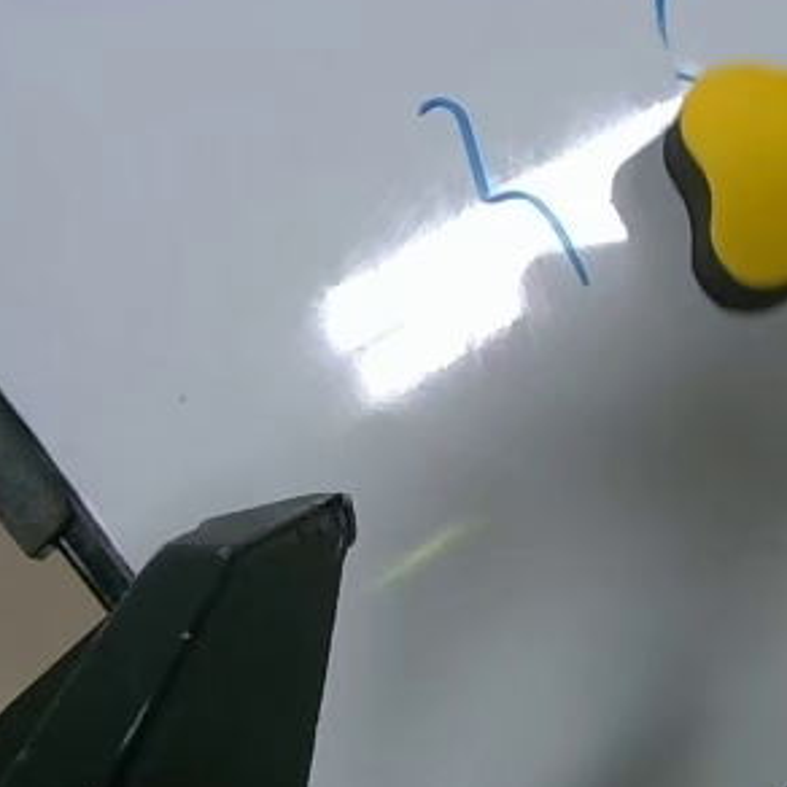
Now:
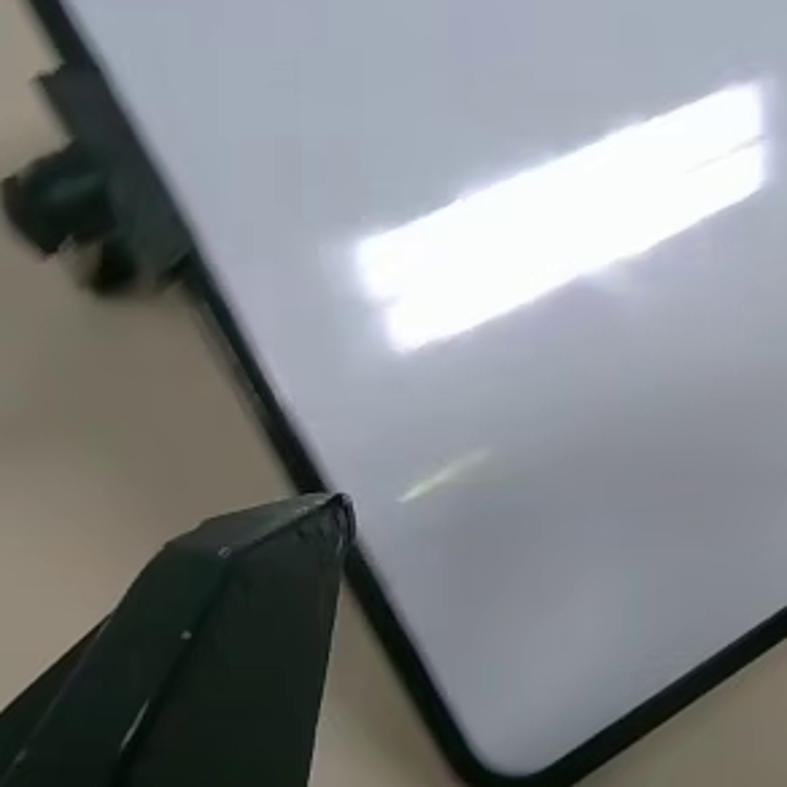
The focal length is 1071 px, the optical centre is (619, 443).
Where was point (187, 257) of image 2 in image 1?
[64, 518]
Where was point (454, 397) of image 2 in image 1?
[388, 627]
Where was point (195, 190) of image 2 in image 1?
[66, 442]
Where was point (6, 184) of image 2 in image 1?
out of view
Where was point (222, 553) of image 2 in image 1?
on the gripper
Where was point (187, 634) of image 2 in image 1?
on the gripper
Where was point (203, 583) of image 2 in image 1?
on the gripper
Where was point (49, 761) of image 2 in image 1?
on the gripper
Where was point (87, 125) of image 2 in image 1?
out of view
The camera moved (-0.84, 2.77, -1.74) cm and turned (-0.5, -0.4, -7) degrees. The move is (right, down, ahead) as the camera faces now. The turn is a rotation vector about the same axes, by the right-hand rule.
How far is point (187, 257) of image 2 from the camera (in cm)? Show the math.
In image 1: (64, 518)
Lens distortion: small
Without the rotation = (64, 518) rotated by (0.5, 0.4, 7) degrees = (69, 441)
Disparity in y = 441 − 257 = 184 px
Pixels from centre = 441 − 443 = -2 px
Depth = (focal length × move down − pixels from centre × move ahead) ÷ disparity = (1071 × 2.77 − (-2) × (-1.74)) ÷ 184 = (2966.67 − 3.48) ÷ 184 = 2963.19 ÷ 184 = 16.1 cm
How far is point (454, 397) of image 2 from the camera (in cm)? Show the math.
In image 1: (388, 627)
Lens distortion: small
Without the rotation = (388, 627) rotated by (0.5, 0.4, 7) degrees = (376, 588)
Disparity in y = 588 − 397 = 191 px
Pixels from centre = 588 − 443 = 145 px
Depth = (focal length × move down − pixels from centre × move ahead) ÷ disparity = (1071 × 2.77 − 145 × (-1.74)) ÷ 191 = (2966.67 − (-252.3)) ÷ 191 = 3218.97 ÷ 191 = 16.9 cm
